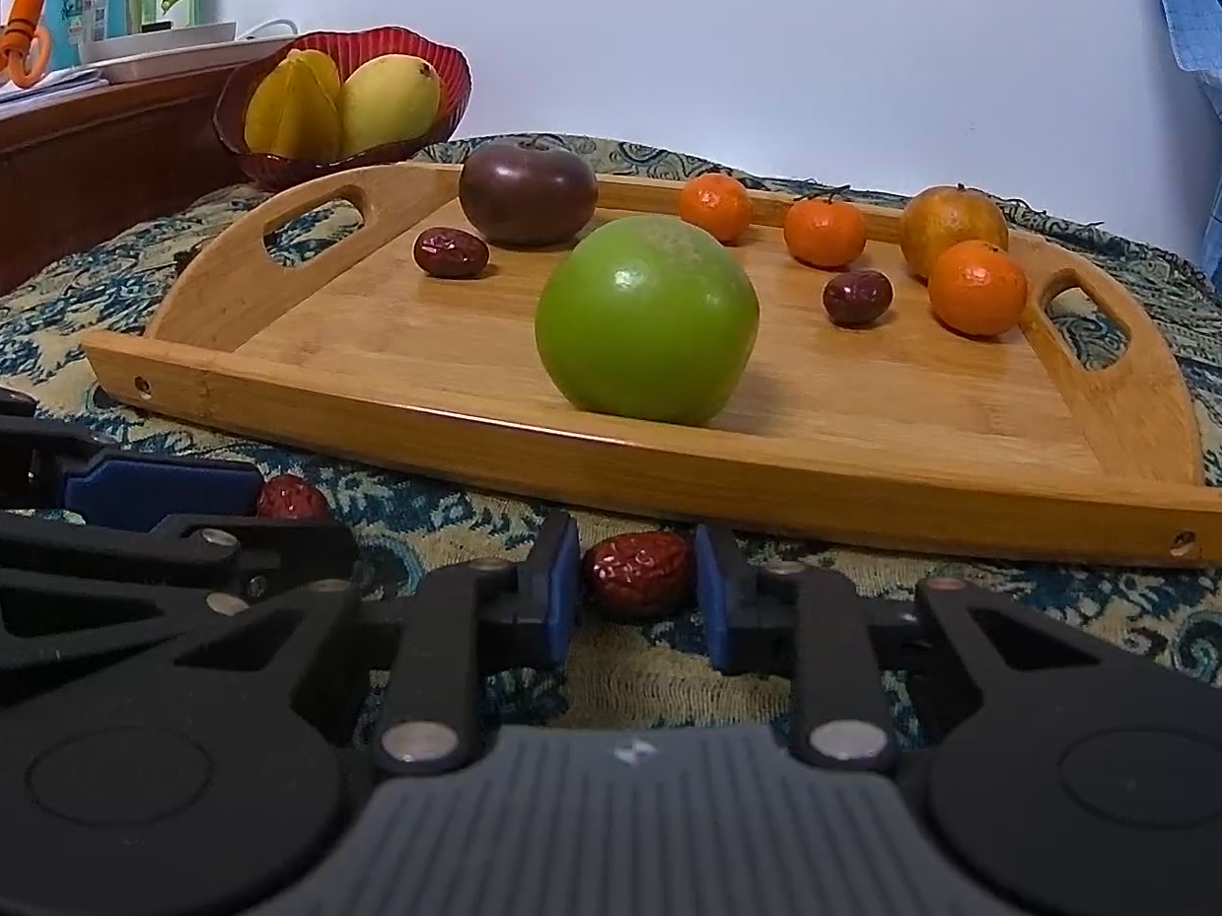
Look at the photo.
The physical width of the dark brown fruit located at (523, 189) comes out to 6 centimetres.
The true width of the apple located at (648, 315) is 6 centimetres.
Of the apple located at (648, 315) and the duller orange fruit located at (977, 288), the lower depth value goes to the apple.
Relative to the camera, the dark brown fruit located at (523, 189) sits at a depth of 32 centimetres.
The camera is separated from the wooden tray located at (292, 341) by 25 centimetres.
